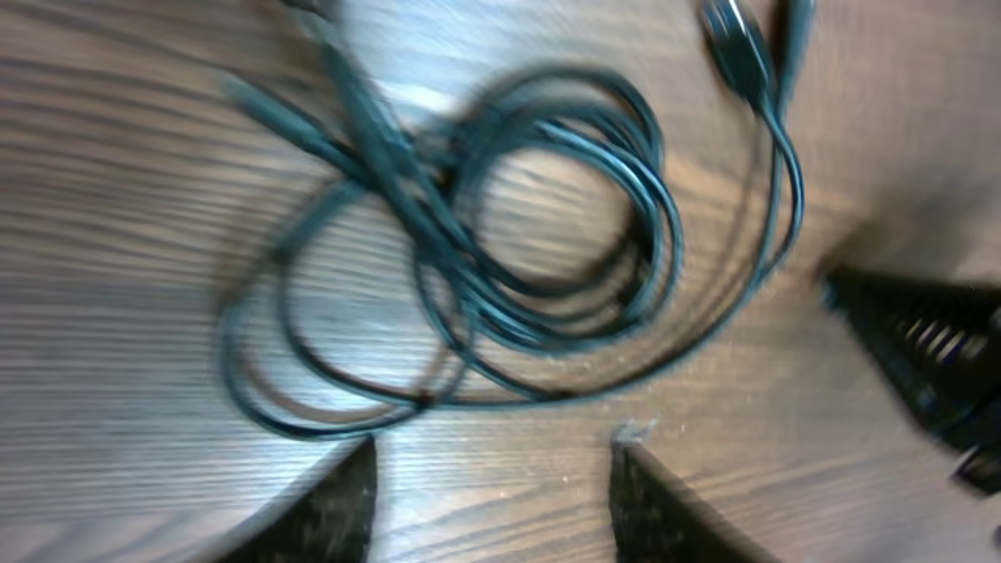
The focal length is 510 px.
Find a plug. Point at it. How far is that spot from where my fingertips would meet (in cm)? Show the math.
Where the fingertips would meet: pixel (496, 462), depth ≈ 9.5 cm
Plug: pixel (739, 47), depth ≈ 18.8 cm
Forward = object depth − fingertip depth = 18.8 − 9.5 = 9.3 cm
Right of the fingertips ≈ 9.0 cm
Down from the fingertips ≈ -12.1 cm
Straight-line distance = √(forward² + right² + down²) = √(9.3² + 9.0² + (-12.1)²) = 17.7 cm
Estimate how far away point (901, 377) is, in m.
0.222
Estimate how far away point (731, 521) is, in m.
0.317
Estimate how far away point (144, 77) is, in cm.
13.7
